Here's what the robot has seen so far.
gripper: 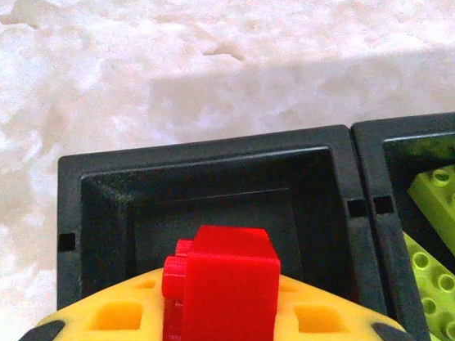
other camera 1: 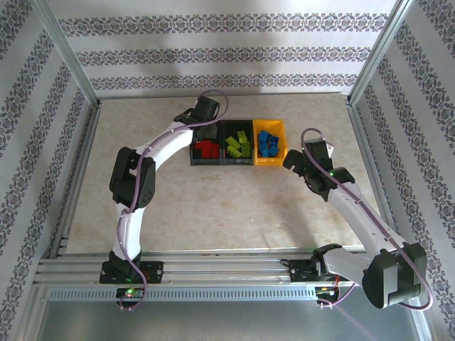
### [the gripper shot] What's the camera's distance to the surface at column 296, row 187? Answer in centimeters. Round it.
Approx. 19 centimetres

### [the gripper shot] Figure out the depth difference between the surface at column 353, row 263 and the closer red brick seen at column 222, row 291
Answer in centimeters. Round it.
Approx. 6 centimetres

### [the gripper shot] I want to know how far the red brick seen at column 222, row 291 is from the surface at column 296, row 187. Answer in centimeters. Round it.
Approx. 14 centimetres

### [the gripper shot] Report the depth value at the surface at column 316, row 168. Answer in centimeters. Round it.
Approx. 15 centimetres

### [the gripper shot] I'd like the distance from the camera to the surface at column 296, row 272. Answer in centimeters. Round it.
Approx. 19 centimetres

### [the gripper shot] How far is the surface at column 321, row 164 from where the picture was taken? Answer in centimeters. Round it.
Approx. 14 centimetres

